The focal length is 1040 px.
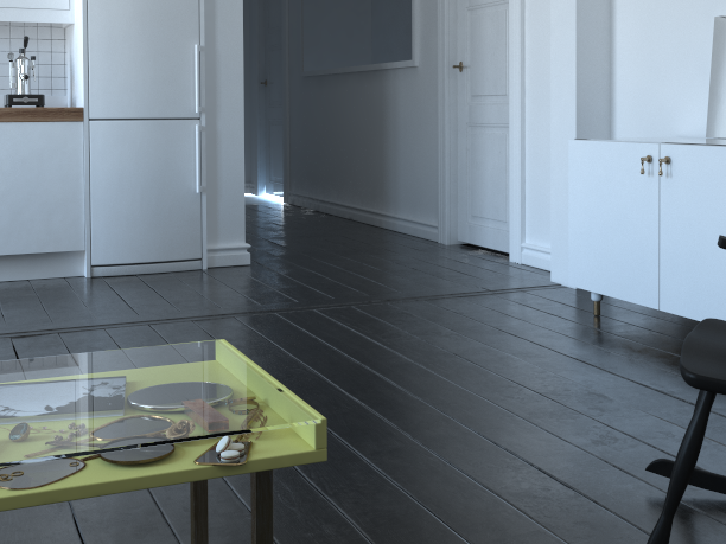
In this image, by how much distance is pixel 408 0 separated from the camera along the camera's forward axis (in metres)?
6.90

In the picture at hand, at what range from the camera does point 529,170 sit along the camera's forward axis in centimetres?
566

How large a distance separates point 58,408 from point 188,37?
101 inches

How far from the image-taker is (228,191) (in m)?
5.79

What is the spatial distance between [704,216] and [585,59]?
4.98 ft

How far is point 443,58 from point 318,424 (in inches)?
202

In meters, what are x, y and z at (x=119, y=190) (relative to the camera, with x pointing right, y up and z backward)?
(-1.26, 0.43, -5.48)

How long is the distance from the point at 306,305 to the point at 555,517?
2495mm

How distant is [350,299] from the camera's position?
477cm

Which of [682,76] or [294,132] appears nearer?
[682,76]

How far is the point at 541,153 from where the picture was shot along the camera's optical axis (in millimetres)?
5527

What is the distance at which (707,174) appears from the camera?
11.5ft

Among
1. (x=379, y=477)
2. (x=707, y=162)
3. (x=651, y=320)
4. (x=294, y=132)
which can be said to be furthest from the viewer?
(x=294, y=132)

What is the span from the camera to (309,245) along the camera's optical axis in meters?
6.65

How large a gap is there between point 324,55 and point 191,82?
310 centimetres

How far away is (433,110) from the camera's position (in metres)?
6.71

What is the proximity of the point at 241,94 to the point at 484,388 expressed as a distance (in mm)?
2987

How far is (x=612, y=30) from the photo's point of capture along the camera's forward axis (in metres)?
4.84

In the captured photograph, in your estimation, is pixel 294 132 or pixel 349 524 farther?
pixel 294 132

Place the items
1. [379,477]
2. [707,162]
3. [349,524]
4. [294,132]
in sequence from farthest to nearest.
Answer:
[294,132]
[707,162]
[379,477]
[349,524]

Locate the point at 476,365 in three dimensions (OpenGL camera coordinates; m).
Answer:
(0.38, -0.31, -3.55)

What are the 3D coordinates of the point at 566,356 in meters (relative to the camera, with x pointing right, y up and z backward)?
(0.71, -0.29, -3.67)

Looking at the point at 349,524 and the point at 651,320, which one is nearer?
the point at 349,524
